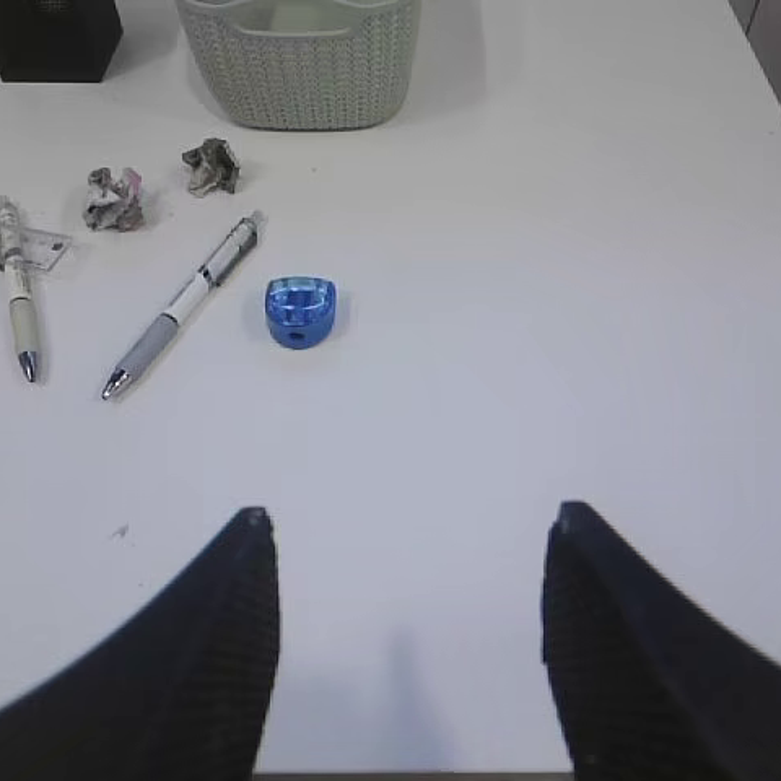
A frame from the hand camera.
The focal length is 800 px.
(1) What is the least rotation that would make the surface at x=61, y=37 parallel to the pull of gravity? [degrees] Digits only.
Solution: 0
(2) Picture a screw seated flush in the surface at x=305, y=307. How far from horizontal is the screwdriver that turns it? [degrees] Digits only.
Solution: 82
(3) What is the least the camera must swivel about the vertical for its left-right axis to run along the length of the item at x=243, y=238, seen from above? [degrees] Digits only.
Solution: 65
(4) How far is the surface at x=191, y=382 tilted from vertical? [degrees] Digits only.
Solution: 90
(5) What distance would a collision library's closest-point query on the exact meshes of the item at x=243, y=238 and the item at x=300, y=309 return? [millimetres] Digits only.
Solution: 35
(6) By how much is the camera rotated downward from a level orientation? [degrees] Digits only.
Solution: 54
